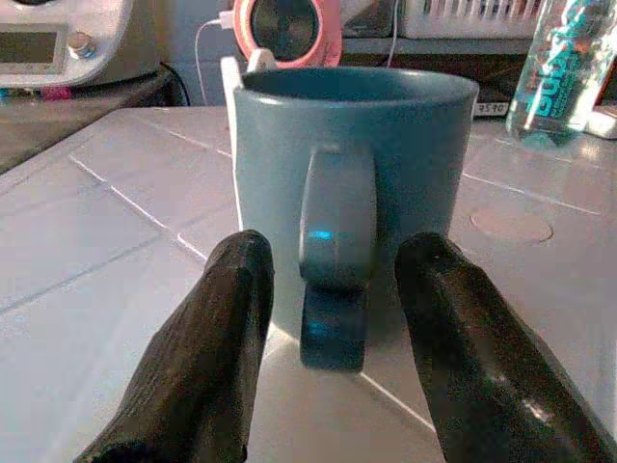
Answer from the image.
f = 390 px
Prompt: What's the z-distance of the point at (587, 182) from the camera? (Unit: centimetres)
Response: 29.0 centimetres

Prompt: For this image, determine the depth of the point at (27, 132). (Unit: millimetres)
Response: 419 millimetres

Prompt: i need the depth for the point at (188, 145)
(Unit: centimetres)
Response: 37.8 centimetres

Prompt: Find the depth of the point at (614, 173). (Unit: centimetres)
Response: 30.4 centimetres

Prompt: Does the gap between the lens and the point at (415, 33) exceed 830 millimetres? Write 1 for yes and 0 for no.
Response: 0

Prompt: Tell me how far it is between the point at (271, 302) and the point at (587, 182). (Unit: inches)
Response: 11.7 inches

